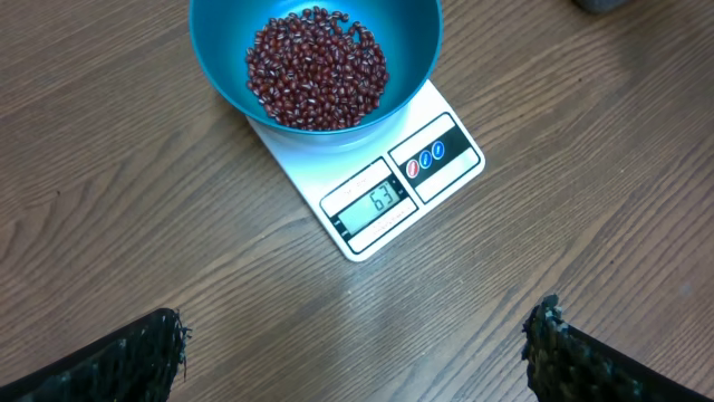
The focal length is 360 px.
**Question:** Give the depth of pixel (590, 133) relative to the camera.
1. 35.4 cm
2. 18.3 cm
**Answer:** 1

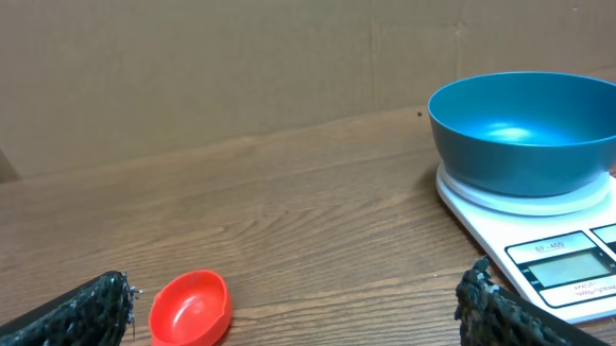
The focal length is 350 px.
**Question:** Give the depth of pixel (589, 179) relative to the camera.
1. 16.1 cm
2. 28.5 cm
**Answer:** 2

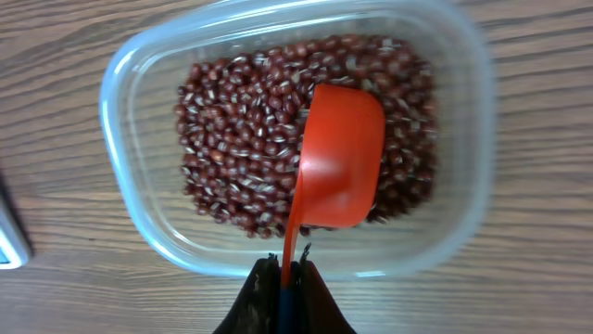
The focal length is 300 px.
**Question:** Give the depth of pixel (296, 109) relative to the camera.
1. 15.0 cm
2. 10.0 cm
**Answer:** 1

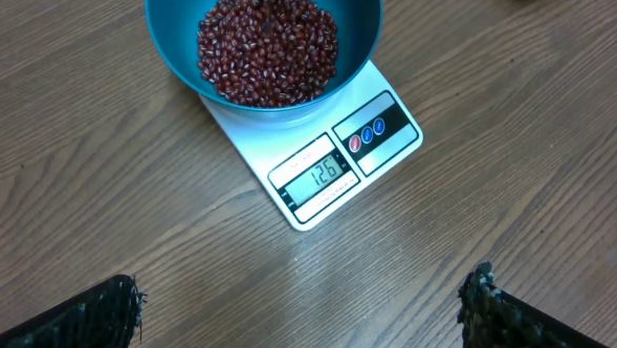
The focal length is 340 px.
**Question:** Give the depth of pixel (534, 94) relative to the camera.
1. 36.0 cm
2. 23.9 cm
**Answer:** 1

